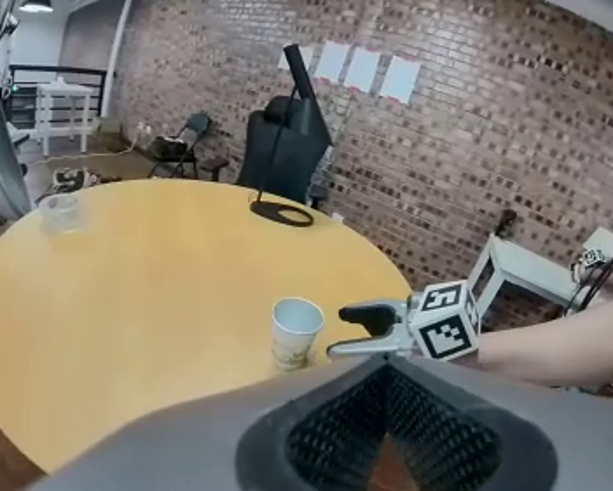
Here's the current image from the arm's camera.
closest between pixel (517, 278) and pixel (433, 51)	pixel (517, 278)
farther object (pixel (598, 44) | pixel (166, 91))	pixel (166, 91)
pixel (213, 250) observed depth	2.1 ft
pixel (334, 165) depth value	6.3 ft
range to pixel (320, 14)	5.3 ft
pixel (598, 44) → pixel (166, 91) length	12.9 ft
line length pixel (213, 250) to pixel (320, 14)	6.6 ft
